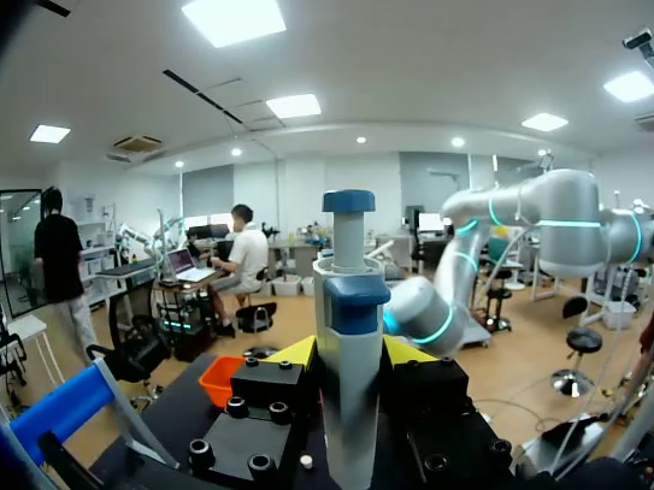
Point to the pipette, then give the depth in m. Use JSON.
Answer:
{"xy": [349, 364], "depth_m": 0.097}

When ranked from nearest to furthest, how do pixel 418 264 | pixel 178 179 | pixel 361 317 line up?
1. pixel 361 317
2. pixel 418 264
3. pixel 178 179

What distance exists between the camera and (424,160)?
5104 millimetres

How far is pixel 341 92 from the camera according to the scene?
8.505ft

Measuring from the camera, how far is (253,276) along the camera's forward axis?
8.362ft

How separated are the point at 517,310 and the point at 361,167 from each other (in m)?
4.020

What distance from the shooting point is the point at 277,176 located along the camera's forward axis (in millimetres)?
5422

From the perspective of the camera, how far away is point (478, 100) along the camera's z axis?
2430 millimetres

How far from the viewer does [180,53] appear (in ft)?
4.504

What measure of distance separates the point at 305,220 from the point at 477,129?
375.6 centimetres

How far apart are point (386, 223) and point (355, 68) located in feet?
11.894

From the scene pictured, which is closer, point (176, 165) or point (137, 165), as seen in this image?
point (137, 165)

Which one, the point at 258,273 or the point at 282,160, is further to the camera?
the point at 282,160

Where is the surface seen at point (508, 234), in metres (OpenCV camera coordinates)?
(2.877, -0.168, 3.329)

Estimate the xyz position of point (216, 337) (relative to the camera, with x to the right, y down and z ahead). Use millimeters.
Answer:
(-1217, 1000, 2471)

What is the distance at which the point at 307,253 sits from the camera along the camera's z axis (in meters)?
4.006

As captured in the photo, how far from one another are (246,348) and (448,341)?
2.283 metres

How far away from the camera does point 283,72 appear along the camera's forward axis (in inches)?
81.45
